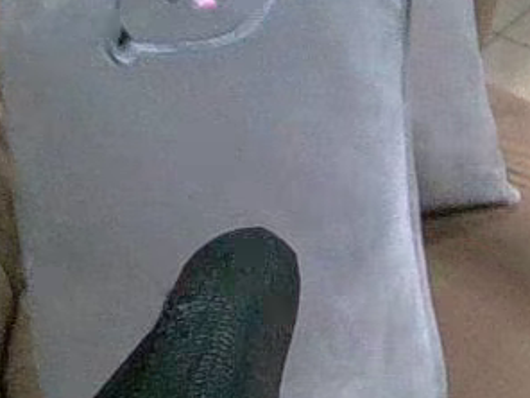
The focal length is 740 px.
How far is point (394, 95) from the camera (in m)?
0.323
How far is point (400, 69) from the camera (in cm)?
32.6
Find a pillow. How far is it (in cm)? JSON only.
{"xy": [203, 2], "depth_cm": 30.1}
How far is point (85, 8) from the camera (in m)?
0.321
